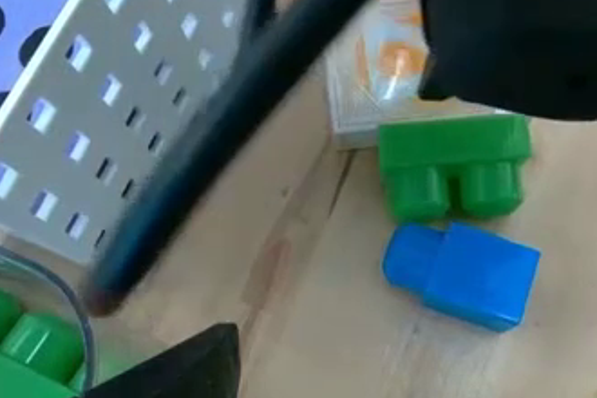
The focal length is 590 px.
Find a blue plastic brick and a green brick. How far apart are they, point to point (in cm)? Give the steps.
Blue plastic brick: pixel (458, 265), depth ≈ 22.9 cm
Green brick: pixel (449, 158), depth ≈ 24.8 cm
Offset in the image plane ≈ 4.4 cm
Depth offset = 24.8 - 22.9 = 1.9 cm
Straight-line distance = sqrt(offset in the image plane^2 + depth offset^2) = sqrt(4.4^2 + 1.9^2) = 4.8 cm
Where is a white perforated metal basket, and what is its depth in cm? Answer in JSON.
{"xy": [169, 2], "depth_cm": 18.9}
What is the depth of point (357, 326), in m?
0.254
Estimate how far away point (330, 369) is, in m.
0.249
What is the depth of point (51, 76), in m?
0.153
